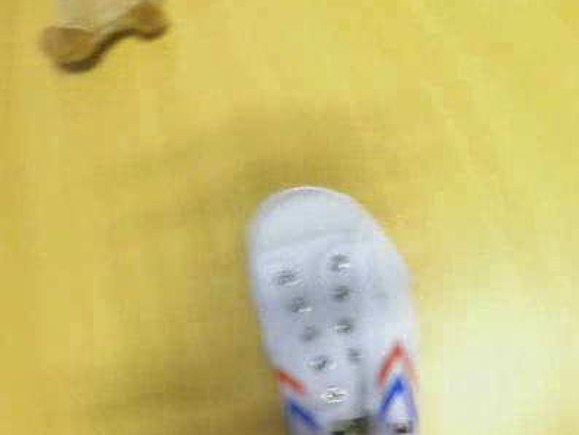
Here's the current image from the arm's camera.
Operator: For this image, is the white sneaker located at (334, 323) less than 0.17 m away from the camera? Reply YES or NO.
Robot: NO.
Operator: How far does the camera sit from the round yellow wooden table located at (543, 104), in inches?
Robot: 11.4
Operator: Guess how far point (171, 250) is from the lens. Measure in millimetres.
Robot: 321
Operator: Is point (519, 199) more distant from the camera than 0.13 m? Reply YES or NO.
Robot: YES.
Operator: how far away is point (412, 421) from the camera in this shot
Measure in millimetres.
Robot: 207
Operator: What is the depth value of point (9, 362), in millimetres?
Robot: 326
